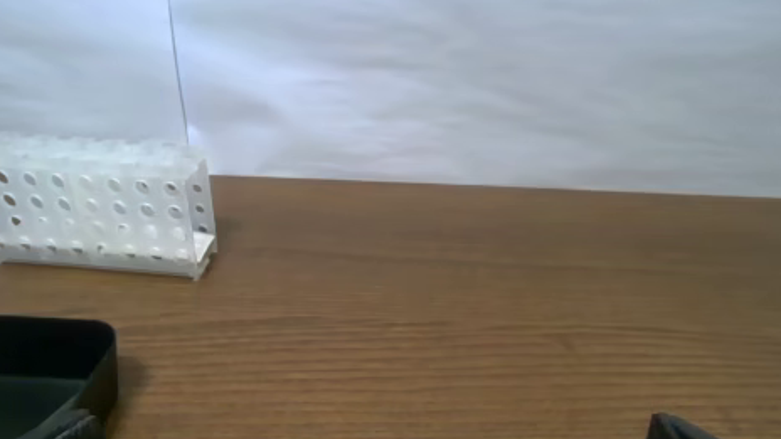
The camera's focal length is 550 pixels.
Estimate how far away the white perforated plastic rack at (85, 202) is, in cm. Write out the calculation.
Physical span ≈ 10.2 cm
Edges: (81, 264), (91, 140)
Apparent span = sqrt((91 - 81)^2 + (264 - 140)^2) = 124 px
Depth = focal length * physical span / apparent span = 550 * 10.2 / 124 = 45.2 cm
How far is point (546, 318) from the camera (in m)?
0.423
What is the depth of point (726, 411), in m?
0.346
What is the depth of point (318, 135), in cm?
60.5
